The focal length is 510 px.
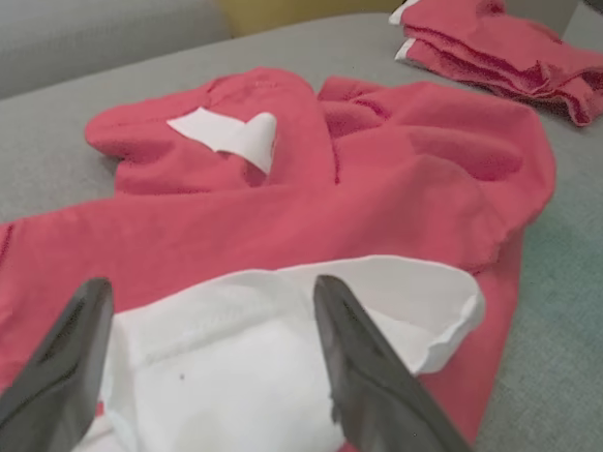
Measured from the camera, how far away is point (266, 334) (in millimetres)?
138

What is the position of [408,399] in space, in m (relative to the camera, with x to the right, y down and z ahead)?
(0.016, 0.026, 0.079)

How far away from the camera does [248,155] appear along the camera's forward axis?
0.738 ft

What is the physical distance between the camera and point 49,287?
0.14m

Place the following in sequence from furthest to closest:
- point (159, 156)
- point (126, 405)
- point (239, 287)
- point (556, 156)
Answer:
1. point (556, 156)
2. point (159, 156)
3. point (239, 287)
4. point (126, 405)

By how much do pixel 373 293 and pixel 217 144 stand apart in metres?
0.11

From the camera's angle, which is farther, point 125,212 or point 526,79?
point 526,79

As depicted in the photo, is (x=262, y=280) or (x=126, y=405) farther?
(x=262, y=280)

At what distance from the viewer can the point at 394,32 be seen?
0.52 meters

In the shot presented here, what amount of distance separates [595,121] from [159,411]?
16.40 inches

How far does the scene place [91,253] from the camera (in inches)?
5.99

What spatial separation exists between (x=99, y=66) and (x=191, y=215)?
1.411 feet

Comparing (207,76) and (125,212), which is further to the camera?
(207,76)

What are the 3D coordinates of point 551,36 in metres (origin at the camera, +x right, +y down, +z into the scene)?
(0.207, -0.159, 0.470)

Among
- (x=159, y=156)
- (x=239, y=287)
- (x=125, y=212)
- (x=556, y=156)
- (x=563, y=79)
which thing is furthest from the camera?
(x=563, y=79)

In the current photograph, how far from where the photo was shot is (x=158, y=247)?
0.538ft

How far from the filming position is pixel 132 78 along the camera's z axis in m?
0.35

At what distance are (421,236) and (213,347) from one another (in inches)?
4.41

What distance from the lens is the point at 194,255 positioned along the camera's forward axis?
0.17 meters

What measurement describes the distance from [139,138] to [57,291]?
104mm

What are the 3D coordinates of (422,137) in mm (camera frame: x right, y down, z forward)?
(57, -43, 263)

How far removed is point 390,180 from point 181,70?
22.0 cm

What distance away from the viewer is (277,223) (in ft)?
0.63
